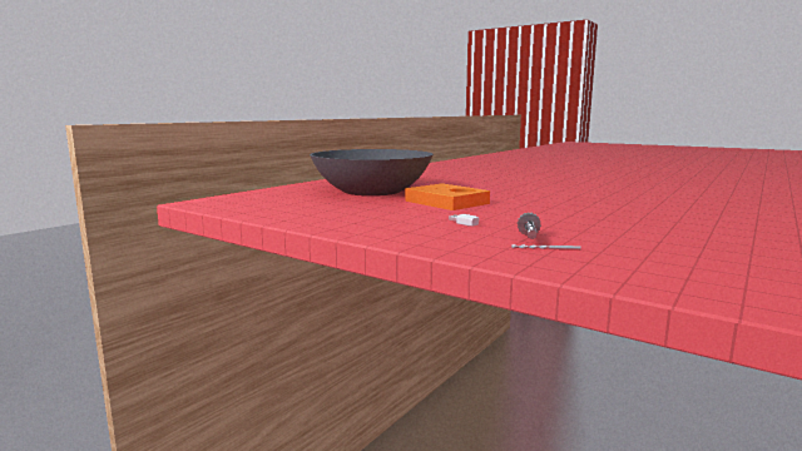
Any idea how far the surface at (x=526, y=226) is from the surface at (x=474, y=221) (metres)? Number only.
0.078
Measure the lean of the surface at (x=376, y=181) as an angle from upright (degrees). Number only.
40
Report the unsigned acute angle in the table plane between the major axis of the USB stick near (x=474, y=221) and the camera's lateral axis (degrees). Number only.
44
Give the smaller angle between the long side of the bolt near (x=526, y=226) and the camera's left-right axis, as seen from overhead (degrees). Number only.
80
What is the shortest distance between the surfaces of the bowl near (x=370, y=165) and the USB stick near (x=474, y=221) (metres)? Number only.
0.155
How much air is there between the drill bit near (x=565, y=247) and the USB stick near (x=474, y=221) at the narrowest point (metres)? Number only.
0.092
